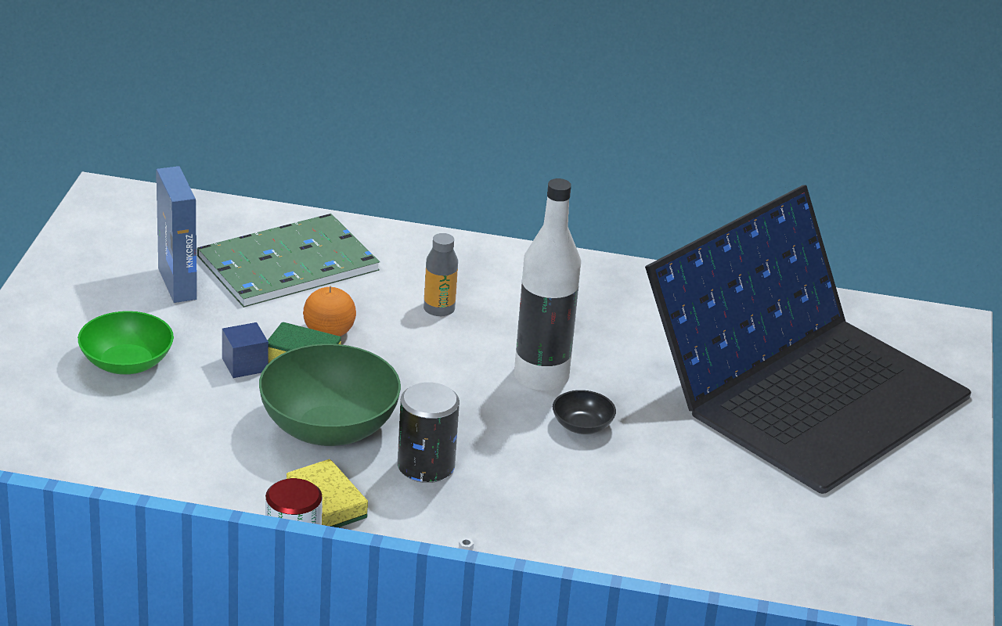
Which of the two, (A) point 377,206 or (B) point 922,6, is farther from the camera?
(B) point 922,6

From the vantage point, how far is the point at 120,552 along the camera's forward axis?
2.474 m

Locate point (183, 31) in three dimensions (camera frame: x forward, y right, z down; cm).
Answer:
(524.5, -75.2, -66.6)

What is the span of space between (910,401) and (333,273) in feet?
2.726

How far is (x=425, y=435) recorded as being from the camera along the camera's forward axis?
9.065 ft

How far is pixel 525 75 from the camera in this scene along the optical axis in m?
5.176

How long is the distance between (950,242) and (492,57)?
1210 millimetres

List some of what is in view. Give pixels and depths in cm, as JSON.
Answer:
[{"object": "can", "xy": [427, 432], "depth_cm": 276.0}, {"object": "sponge", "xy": [335, 493], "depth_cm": 273.6}]

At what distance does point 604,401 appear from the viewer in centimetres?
294.5

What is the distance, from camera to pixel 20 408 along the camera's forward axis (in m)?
2.882

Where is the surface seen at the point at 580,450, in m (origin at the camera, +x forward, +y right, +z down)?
(2.888, 0.104, 0.179)

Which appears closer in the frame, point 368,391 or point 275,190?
point 368,391

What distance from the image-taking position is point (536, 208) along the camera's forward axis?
15.350ft

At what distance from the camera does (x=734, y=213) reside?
15.477 feet

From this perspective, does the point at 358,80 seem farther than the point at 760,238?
Yes

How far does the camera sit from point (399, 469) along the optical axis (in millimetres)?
2819

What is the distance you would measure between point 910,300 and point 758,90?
2013 millimetres

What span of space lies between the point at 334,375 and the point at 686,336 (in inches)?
18.60
